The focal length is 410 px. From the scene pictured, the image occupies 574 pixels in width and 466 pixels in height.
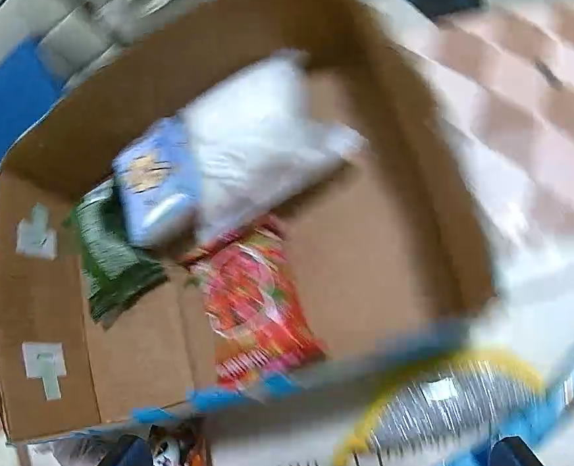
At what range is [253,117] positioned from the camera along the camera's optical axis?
25.3 centimetres

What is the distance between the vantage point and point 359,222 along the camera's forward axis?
264mm

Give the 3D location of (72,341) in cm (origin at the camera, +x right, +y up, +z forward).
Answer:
(-19.3, -8.7, 31.8)

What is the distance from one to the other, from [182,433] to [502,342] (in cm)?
22.9

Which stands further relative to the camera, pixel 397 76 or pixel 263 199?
pixel 263 199

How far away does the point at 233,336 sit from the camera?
25.1 cm

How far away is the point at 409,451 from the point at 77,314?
303mm

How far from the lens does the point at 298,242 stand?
27.6 centimetres

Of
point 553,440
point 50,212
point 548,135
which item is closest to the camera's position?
point 553,440

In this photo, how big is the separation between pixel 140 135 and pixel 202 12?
0.139 metres

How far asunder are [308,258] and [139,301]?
0.487ft

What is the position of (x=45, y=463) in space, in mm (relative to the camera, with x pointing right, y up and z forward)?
(-273, -231, 333)

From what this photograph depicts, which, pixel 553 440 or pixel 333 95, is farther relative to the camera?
pixel 333 95

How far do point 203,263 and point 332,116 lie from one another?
0.140 metres

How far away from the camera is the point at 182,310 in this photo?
29.9 centimetres

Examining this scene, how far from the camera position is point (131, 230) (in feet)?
0.986

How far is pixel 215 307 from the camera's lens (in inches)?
10.34

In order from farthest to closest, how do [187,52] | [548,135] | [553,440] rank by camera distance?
[187,52] > [548,135] > [553,440]

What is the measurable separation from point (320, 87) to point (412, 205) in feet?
0.395

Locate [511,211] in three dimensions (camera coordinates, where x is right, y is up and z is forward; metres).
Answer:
(0.144, 0.020, 0.237)

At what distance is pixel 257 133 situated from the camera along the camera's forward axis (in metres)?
0.254

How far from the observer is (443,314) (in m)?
0.227

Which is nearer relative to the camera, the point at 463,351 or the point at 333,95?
the point at 463,351
